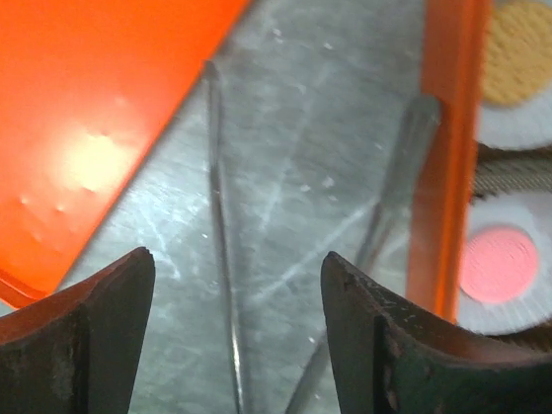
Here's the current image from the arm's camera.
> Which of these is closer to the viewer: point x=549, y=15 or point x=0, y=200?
Point x=549, y=15
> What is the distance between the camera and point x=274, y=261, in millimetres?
254 millimeters
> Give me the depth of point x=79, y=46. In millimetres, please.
216 millimeters
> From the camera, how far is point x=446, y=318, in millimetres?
203 millimeters
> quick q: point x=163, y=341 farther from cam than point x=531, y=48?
Yes
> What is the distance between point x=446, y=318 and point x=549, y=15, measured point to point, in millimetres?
147 millimeters
